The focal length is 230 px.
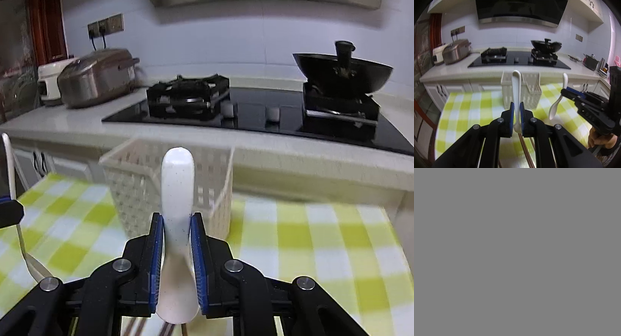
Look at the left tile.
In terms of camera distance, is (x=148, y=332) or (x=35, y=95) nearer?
(x=148, y=332)

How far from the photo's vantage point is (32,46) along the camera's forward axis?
3.293 ft

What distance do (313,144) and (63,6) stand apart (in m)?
1.54

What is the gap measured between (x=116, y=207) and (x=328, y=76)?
532 millimetres

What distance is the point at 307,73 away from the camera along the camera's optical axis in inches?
21.39

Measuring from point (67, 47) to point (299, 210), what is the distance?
59.32 inches

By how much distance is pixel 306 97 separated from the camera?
53.1 centimetres

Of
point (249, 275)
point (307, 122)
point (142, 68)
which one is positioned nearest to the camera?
point (249, 275)

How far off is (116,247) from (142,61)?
0.97 m

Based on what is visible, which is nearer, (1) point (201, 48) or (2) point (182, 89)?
(2) point (182, 89)

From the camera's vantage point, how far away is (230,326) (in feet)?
0.72

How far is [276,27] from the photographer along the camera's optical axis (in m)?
0.77

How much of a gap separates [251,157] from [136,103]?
1.616 ft

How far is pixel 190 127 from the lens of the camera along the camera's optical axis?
1.639 ft

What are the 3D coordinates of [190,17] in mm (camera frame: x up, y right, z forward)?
(643, -50, 853)

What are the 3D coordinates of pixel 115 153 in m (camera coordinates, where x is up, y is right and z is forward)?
(0.019, -0.119, 0.289)

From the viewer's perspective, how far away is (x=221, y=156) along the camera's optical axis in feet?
0.95

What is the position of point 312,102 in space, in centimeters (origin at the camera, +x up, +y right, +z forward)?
(15.9, 26.9, 53.0)

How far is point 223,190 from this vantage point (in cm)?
27.2

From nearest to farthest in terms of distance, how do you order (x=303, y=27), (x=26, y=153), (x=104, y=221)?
(x=104, y=221)
(x=303, y=27)
(x=26, y=153)

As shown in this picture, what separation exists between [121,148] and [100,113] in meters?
0.48

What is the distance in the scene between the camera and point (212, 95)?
638mm

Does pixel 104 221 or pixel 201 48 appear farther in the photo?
pixel 201 48
